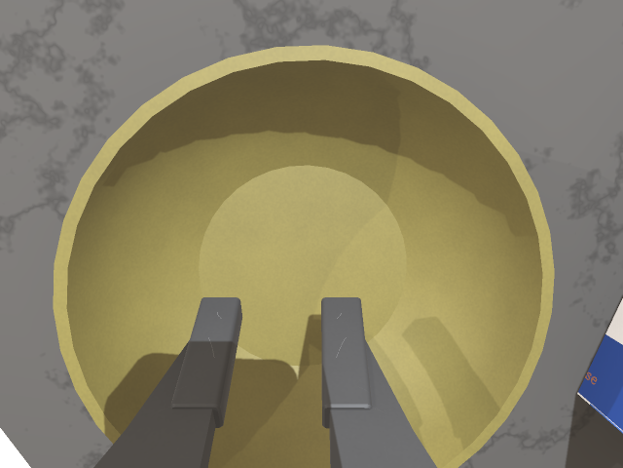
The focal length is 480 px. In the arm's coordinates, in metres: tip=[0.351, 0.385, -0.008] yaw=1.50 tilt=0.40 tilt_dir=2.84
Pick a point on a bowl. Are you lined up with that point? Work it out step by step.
Bowl: at (298, 227)
Going straight down, the gripper lands at: (280, 286)
Offset right in the picture ≈ 0.006 m
Offset up in the picture ≈ 0.018 m
Picture right, in the arm's axes = (cos(yaw), sin(yaw)) = (cos(1.50), sin(1.50)) = (0.071, 0.997)
Picture up, in the arm's axes = (-sin(yaw), cos(yaw)) = (-0.997, 0.071)
Move = offset right · picture right + offset up · picture up = 0.006 · (0.071, 0.997) + 0.018 · (-0.997, 0.071) = (-0.018, 0.007) m
New position = tip + move = (0.351, 0.385) + (-0.018, 0.007) = (0.333, 0.392) m
Length of the move = √((-0.018)² + 0.007²) = 0.019 m
Lined up (within 0.02 m)? 0.019 < 0.02, so yes
